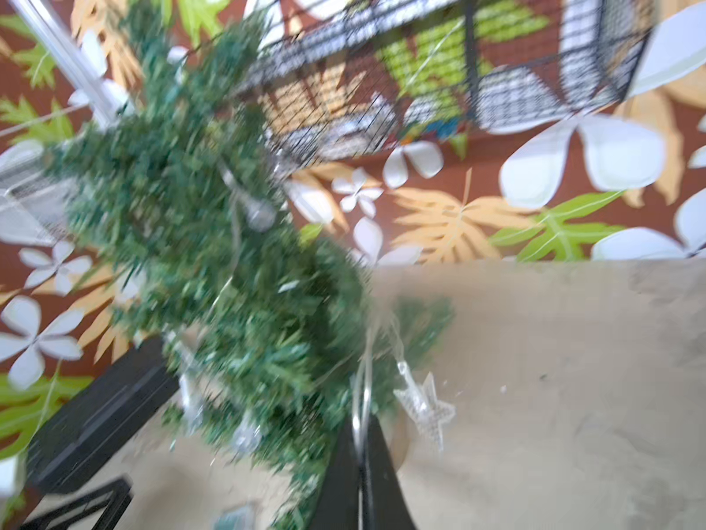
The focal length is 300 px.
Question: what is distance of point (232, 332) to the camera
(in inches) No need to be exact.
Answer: 6 inches.

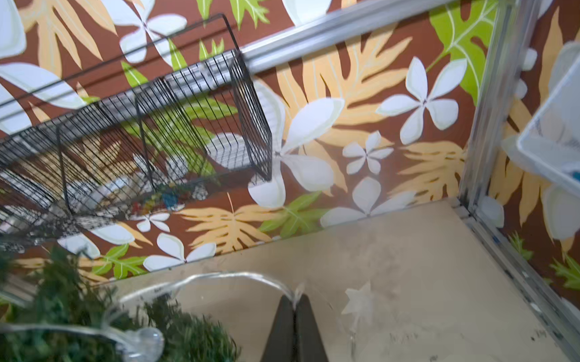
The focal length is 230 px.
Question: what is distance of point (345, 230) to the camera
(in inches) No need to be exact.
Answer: 21 inches.

